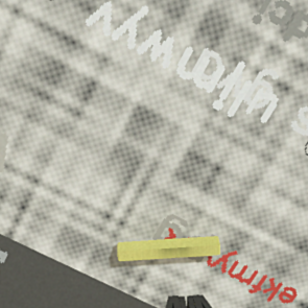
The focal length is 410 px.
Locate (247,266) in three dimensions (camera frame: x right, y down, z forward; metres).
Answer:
(0.031, 0.038, 0.137)

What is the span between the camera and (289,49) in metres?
0.12

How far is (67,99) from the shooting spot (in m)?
0.12

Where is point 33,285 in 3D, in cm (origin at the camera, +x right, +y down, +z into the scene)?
(-4.1, 4.5, 13.7)

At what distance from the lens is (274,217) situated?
13.3 cm

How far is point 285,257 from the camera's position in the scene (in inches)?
5.40

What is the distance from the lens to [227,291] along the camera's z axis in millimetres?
140

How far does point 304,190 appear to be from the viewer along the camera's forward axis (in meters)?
0.13

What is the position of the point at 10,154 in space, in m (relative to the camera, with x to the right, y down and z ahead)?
(-0.045, 0.000, 0.125)

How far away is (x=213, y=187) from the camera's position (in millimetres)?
130

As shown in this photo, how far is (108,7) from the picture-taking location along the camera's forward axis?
0.381ft

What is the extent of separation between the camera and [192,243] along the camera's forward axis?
12.9 cm

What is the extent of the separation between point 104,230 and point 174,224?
0.02 metres
